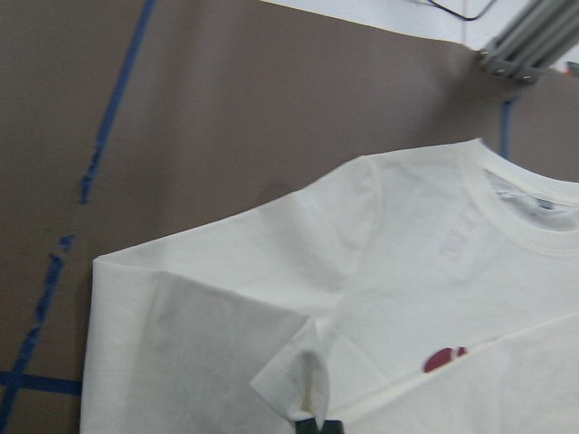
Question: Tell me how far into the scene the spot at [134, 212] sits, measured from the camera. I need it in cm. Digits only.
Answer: 36.3

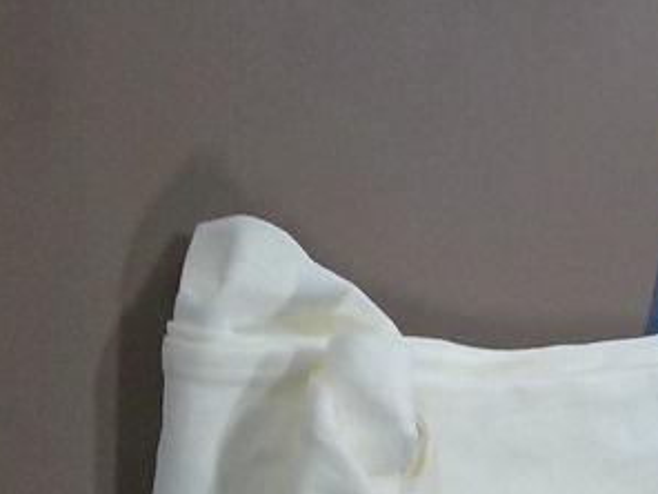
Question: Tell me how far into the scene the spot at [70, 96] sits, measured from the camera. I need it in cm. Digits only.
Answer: 26.5

